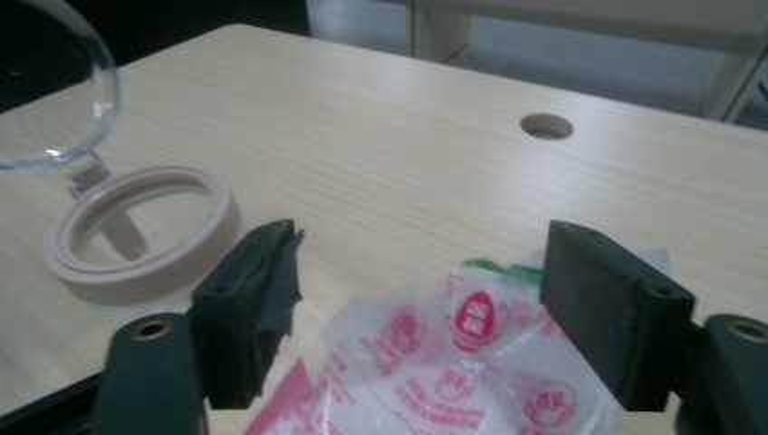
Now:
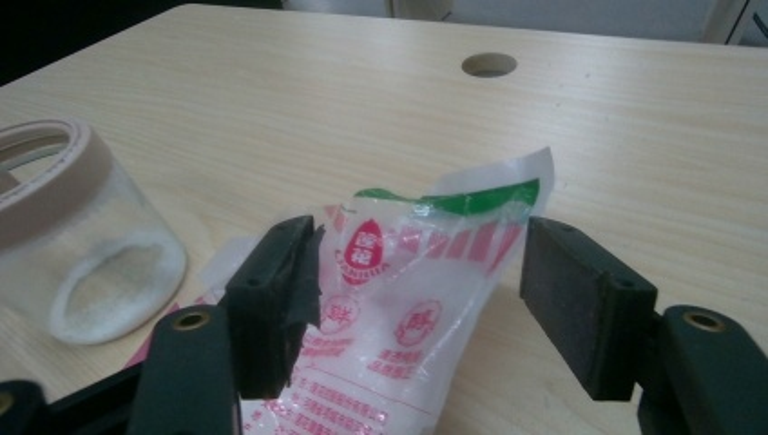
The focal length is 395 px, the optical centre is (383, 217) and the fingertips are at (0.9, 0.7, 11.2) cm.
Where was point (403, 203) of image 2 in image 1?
[513, 278]
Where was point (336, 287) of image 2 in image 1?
[448, 352]
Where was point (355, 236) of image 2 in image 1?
[466, 304]
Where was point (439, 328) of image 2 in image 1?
[580, 415]
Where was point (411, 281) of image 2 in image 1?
[529, 357]
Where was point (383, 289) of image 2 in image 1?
[498, 360]
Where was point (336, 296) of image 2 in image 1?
[449, 361]
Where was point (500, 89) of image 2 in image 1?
[561, 154]
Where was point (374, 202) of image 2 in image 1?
[483, 272]
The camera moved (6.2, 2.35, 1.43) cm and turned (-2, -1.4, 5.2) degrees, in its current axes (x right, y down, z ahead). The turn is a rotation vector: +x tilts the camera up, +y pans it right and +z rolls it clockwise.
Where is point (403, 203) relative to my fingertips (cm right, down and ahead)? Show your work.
In image 1: (513, 278)
Lens distortion: small
Without the rotation = (513, 278) rotated by (2, 1.4, -5.2) degrees = (528, 252)
Parallax in x = 528 - 403 = 125 px
Pixels from centre = 528 - 383 = 145 px
Depth = (focal length * move right - pixels from centre * move ahead) / parallax = (395 * 6.2 - 145 * 1.43) / 125 = (2449 - 207.35) / 125 = 2241.65 / 125 = 17.9 cm
Right of the camera = (x - centre x) * depth / focal length = (403 - 383) * 17.9 / 395 = 0.9 cm
Down from the camera = (y - centre y) * depth / focal length = (203 - 217) * 17.9 / 395 = -0.6 cm
From the fingertips = (right, down, depth) - fingertips = (0.9, -0.6, 17.9) - (0.9, 0.7, 11.2) = (0.0, -1.3, 6.7) cm
Between the fingers? no
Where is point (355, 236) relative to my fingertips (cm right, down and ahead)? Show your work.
In image 1: (466, 304)
Lens distortion: small
Without the rotation = (466, 304) rotated by (2, 1.4, -5.2) degrees = (482, 282)
Parallax in x = 482 - 355 = 127 px
Pixels from centre = 482 - 383 = 99 px
Depth = (focal length * move right - pixels from centre * move ahead) / parallax = (395 * 6.2 - 99 * 1.43) / 127 = (2449 - 141.57) / 127 = 2307.43 / 127 = 18.2 cm
Right of the camera = (x - centre x) * depth / focal length = (355 - 383) * 18.2 / 395 = -1.3 cm
Down from the camera = (y - centre y) * depth / focal length = (236 - 217) * 18.2 / 395 = 0.9 cm
From the fingertips = (right, down, depth) - fingertips = (-1.3, 0.9, 18.2) - (0.9, 0.7, 11.2) = (-2.2, 0.2, 7.0) cm
Between the fingers? no
